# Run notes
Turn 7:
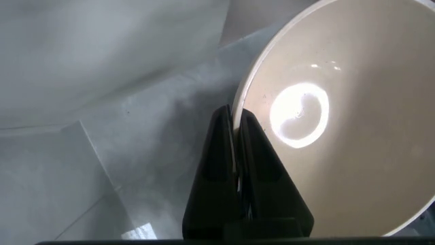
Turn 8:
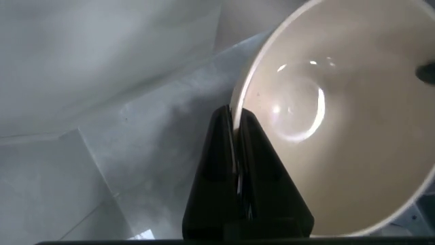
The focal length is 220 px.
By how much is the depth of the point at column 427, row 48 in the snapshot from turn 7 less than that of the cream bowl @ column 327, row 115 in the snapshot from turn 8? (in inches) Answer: 1.7 inches
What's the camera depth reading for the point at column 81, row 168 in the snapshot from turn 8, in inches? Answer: 22.2 inches
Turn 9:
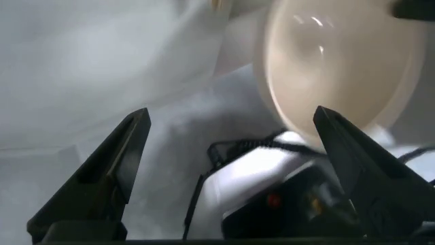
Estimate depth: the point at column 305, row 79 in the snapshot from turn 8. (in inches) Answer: 6.3 inches
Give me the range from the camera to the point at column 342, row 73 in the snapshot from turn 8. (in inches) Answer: 6.2 inches
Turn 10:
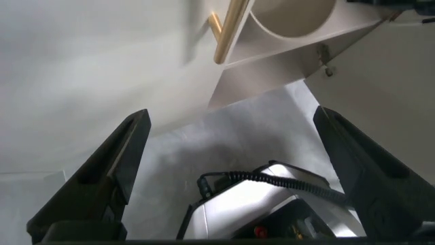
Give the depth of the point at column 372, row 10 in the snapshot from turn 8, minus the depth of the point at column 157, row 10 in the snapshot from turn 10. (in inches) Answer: -2.9 inches
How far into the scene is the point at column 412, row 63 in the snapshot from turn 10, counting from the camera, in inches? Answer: 17.1 inches
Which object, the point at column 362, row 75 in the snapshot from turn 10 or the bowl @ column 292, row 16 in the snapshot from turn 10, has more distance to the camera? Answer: The point at column 362, row 75 in the snapshot from turn 10
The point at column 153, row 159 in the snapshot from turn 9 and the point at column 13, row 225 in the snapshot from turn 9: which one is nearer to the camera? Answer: The point at column 13, row 225 in the snapshot from turn 9
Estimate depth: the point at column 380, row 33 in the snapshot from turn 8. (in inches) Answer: 5.1 inches
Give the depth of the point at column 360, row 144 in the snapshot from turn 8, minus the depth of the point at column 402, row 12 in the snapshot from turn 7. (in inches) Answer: 1.9 inches
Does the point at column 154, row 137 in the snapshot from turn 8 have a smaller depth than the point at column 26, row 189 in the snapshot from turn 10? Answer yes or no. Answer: No
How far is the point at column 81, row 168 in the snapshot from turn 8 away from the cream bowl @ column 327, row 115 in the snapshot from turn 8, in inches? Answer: 23.6 inches
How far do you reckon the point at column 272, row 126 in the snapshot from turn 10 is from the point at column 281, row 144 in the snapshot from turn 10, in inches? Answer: 3.0 inches
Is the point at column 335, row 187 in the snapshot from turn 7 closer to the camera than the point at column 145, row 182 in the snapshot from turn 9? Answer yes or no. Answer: Yes
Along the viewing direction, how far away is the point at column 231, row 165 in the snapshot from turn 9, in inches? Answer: 20.5 inches
